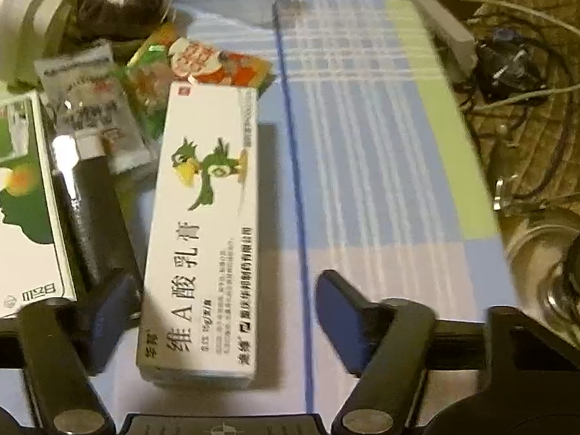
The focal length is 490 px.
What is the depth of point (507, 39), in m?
0.698
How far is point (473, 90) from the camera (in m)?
0.666
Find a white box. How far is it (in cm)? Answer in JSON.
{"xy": [199, 277], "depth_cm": 17.0}
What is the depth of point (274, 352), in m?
0.180
